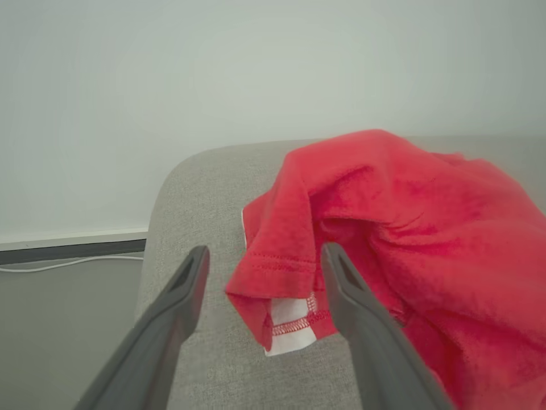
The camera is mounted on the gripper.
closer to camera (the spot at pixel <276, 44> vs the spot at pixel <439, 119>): the spot at pixel <276, 44>
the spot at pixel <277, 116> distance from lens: 54.8 centimeters
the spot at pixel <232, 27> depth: 44.0 centimeters
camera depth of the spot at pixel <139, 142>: 52.6 centimeters
